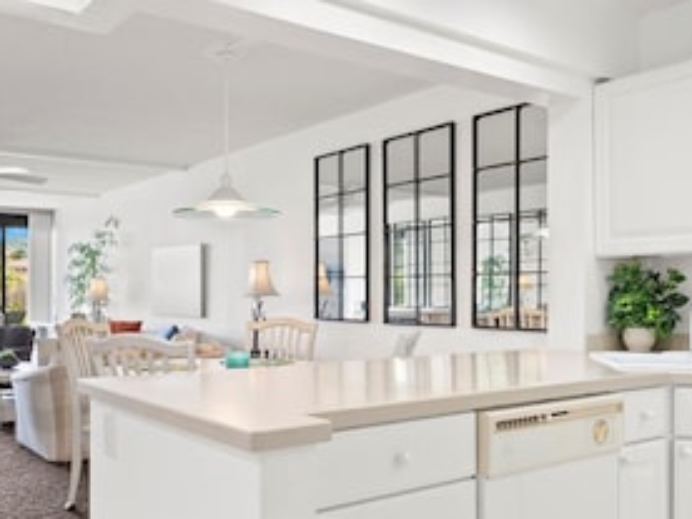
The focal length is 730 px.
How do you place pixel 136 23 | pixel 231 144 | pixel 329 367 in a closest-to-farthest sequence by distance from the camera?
pixel 329 367, pixel 136 23, pixel 231 144

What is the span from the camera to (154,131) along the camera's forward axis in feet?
20.2

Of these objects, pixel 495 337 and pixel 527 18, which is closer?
pixel 527 18

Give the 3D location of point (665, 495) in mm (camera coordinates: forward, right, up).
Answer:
(2480, 1049, -786)

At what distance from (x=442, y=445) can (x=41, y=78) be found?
13.1ft

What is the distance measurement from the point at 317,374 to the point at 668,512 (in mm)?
1263

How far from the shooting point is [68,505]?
371 centimetres

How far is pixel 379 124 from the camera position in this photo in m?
5.37

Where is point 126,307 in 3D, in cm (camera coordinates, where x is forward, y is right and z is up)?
(897, -278, -61)

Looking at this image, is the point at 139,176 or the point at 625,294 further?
the point at 139,176

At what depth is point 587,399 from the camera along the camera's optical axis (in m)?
2.21

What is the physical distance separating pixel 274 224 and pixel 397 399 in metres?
4.71

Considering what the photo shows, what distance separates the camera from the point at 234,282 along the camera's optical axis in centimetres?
688

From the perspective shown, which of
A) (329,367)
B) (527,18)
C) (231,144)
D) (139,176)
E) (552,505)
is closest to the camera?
(552,505)

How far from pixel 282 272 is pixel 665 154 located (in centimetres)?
360

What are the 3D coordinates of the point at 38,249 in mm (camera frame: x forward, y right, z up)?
(10674, -4648, 142)

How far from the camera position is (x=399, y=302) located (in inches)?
202

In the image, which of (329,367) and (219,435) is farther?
(329,367)

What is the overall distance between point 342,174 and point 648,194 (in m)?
2.83

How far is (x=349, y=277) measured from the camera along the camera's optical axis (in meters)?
5.53

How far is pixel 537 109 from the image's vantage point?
4288 millimetres

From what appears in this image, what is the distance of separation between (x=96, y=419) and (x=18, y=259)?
31.4ft

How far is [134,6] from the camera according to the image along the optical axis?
7.92 ft
